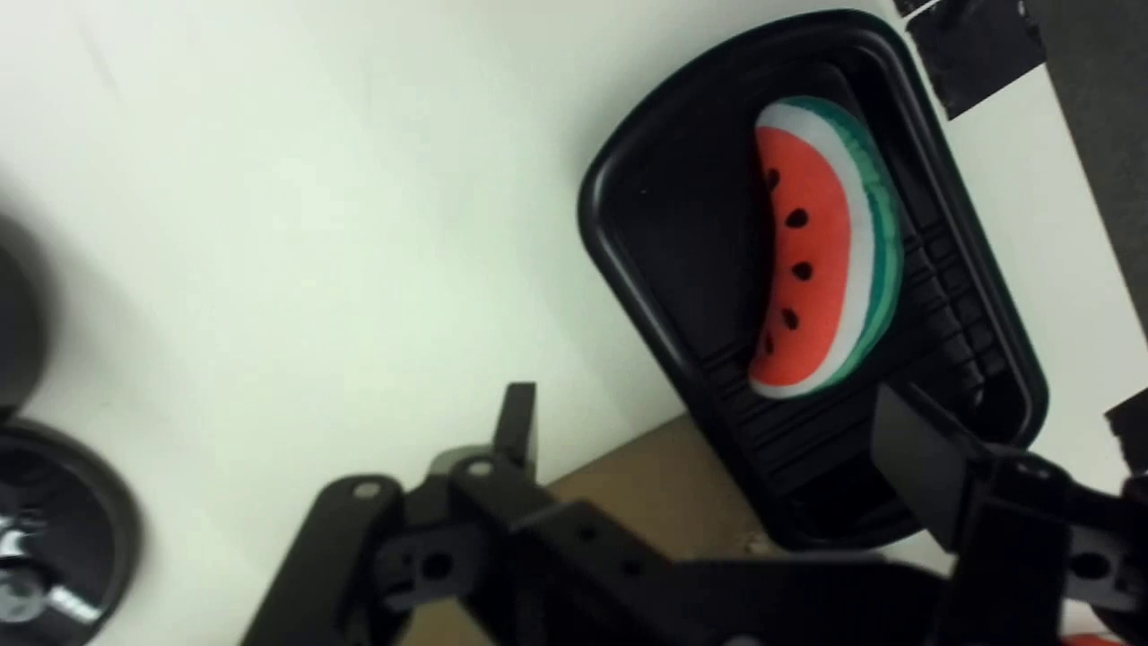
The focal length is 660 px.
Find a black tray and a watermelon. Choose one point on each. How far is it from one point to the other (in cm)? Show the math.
Black tray: pixel (691, 223), depth ~ 30.1 cm
Watermelon: pixel (825, 260), depth ~ 27.6 cm
Gap in the image plane ~ 5.5 cm
Depth gap = 30.1 - 27.6 = 2.5 cm
Straight-line distance = sqrt(gap in the image plane**2 + depth gap**2) = sqrt(5.5**2 + 2.5**2) = 6.0 cm
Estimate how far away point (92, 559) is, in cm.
32.2
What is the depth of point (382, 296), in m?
0.305
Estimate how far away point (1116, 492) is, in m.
0.363
